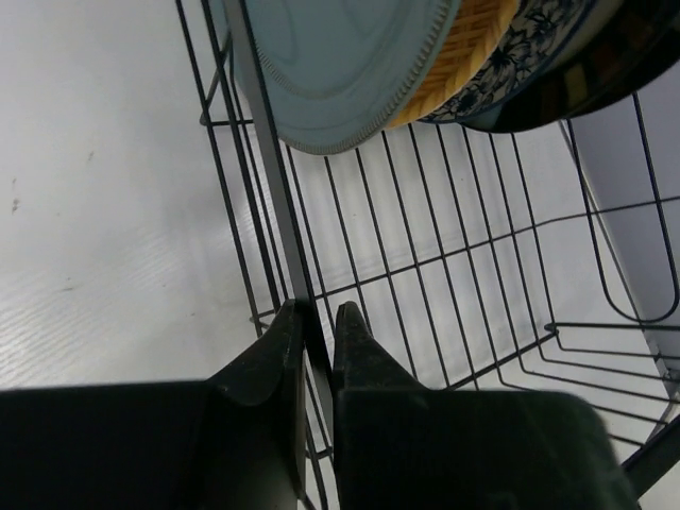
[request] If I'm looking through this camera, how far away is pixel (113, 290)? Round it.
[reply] 0.23 m
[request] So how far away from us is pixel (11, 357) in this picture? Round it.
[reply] 0.20 m
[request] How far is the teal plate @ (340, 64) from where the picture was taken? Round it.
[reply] 0.18 m
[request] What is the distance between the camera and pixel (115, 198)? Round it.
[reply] 0.23 m
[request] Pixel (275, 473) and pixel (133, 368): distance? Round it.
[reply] 0.19 m
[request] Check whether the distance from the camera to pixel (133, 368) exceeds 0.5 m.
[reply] No
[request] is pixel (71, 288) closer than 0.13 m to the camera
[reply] No
